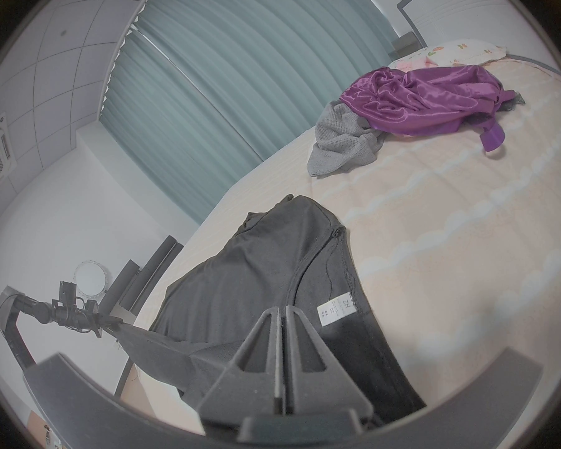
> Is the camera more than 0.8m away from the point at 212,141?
Yes.
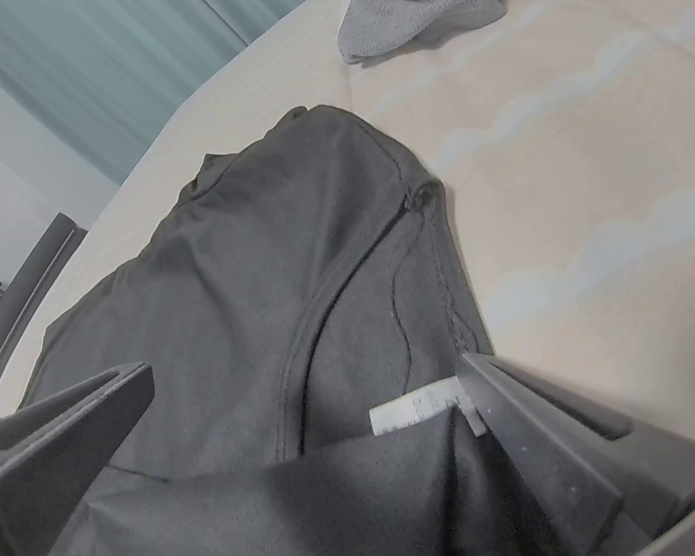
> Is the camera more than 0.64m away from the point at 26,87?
Yes.
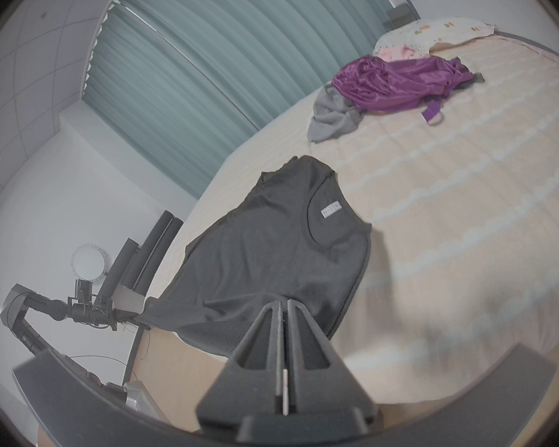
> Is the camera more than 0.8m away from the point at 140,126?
Yes.
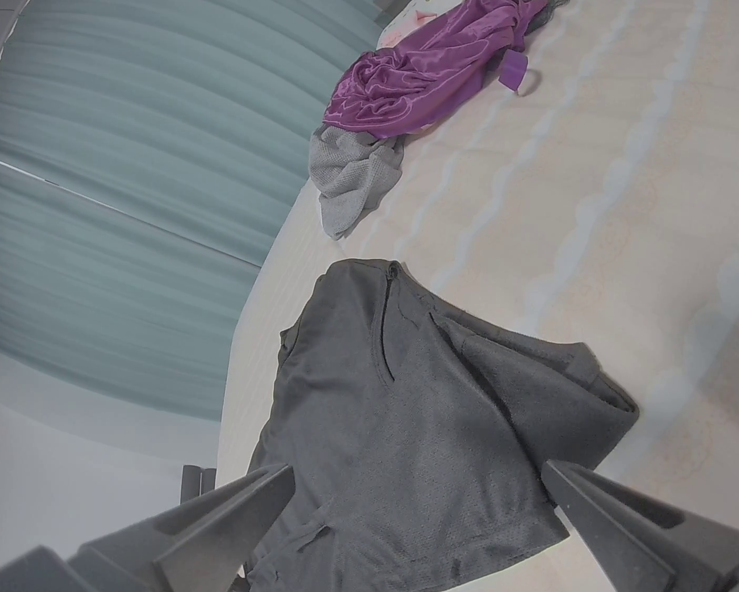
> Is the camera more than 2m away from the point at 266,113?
No.
